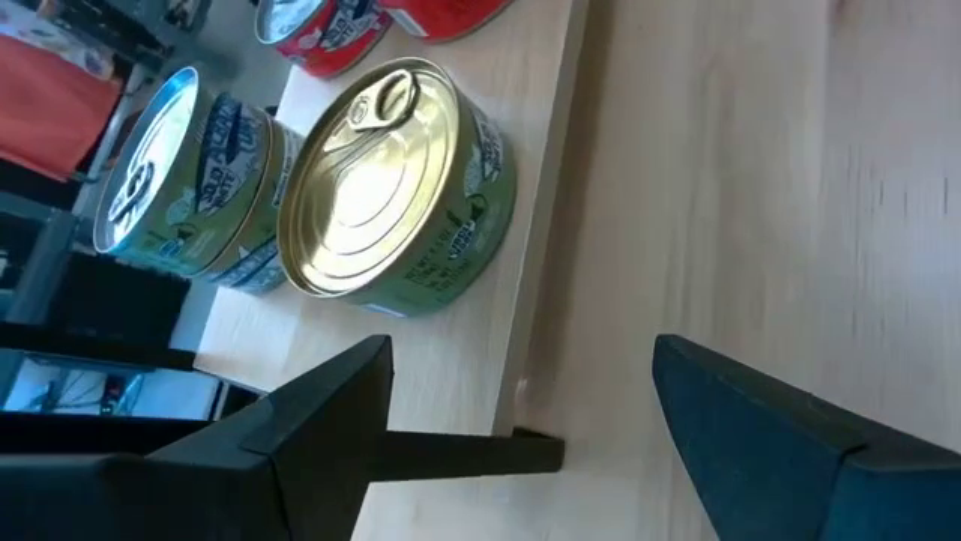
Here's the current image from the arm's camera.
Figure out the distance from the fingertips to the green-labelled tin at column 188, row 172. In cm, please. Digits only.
14.8
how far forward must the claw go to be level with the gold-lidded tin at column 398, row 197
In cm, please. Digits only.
4.5
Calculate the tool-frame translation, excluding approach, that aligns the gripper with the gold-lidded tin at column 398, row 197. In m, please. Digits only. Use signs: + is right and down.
(-0.035, -0.028)
